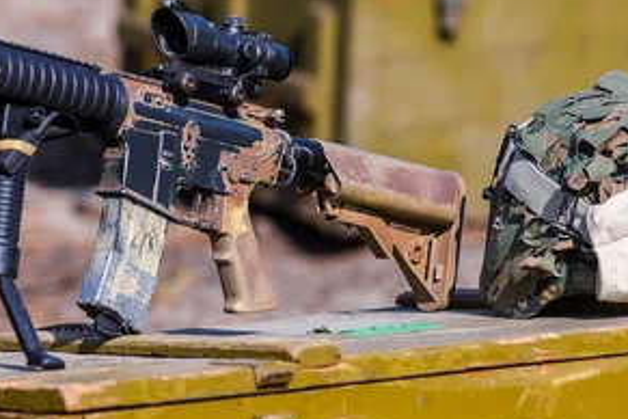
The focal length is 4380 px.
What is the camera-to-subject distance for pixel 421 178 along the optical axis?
11185 millimetres

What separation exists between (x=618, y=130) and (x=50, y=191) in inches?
629

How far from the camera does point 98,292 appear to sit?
9.70 m

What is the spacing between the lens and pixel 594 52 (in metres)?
23.5

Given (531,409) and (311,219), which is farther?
(311,219)

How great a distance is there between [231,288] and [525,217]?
0.83 metres

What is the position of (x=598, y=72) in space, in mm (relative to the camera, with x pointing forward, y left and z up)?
(23558, -1529, 736)

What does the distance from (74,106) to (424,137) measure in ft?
44.3

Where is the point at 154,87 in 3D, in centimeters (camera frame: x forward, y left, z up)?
(985, 36, 27)

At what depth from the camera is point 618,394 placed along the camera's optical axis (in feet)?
31.7

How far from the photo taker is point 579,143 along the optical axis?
34.7 ft

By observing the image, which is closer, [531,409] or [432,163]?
[531,409]

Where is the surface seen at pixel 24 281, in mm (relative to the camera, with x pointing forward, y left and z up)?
(22830, 1507, -377)

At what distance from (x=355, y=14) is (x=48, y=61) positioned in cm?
1279

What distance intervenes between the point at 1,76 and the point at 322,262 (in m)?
14.6

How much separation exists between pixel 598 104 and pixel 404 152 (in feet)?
39.3

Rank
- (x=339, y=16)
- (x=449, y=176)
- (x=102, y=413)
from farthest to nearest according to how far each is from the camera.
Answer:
(x=339, y=16) > (x=449, y=176) > (x=102, y=413)

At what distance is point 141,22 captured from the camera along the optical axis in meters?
25.1

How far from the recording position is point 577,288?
10.4 m

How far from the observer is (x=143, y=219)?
32.1 ft

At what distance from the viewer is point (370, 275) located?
2295cm

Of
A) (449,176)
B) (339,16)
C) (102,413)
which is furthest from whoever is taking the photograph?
(339,16)

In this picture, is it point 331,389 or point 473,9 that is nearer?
point 331,389
